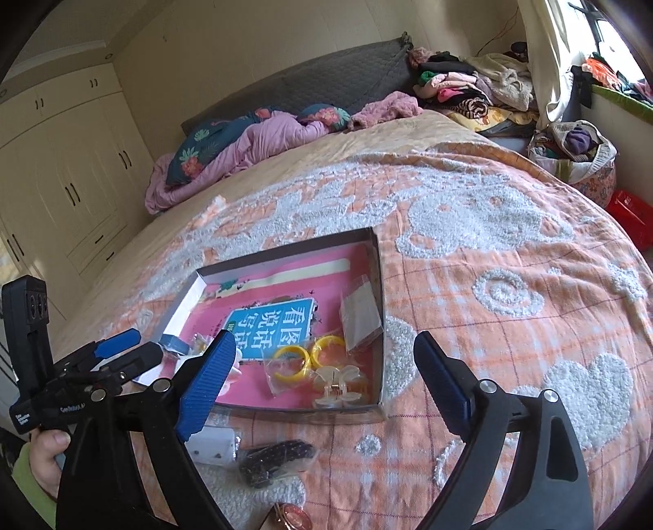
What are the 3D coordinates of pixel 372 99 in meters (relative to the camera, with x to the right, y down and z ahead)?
(0.357, -1.252, 1.534)

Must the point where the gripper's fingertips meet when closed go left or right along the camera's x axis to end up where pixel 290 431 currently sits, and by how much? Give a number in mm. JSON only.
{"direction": "left", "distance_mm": 30}

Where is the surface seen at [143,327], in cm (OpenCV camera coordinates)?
(-34.9, 11.6, 38.2)

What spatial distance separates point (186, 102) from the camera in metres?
1.831

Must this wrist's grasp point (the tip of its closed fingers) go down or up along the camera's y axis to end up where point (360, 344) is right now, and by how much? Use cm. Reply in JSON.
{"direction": "down", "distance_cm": 2.5}

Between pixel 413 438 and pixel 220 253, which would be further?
pixel 220 253

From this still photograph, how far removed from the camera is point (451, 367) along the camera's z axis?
8.1 cm

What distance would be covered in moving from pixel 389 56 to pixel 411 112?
781 mm

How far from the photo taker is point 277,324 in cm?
27.6

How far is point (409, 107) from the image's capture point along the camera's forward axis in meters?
1.076

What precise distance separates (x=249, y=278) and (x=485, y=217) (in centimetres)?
36.8

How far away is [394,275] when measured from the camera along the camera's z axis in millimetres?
279

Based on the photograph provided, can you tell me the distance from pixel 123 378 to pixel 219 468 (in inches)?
5.02

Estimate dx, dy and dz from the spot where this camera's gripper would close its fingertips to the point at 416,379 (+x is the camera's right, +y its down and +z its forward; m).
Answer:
(0.071, 0.052, 0.047)

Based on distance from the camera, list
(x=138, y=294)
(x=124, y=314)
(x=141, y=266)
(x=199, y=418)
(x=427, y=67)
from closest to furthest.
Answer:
(x=199, y=418)
(x=124, y=314)
(x=138, y=294)
(x=141, y=266)
(x=427, y=67)

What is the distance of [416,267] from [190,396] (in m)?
0.259

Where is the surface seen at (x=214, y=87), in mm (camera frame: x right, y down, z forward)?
(-1038, -1704, 1738)

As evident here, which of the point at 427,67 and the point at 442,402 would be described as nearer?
the point at 442,402

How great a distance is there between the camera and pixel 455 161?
0.463 metres

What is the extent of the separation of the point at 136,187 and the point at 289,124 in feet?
6.422

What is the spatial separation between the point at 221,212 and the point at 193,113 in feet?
6.651

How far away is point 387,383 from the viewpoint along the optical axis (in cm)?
18.4

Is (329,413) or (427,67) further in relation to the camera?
(427,67)

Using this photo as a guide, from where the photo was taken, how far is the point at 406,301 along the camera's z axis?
24.3 cm

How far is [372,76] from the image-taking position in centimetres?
144.2

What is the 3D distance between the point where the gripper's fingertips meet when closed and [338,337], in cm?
9.6

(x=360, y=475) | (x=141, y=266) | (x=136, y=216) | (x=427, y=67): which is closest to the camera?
(x=360, y=475)
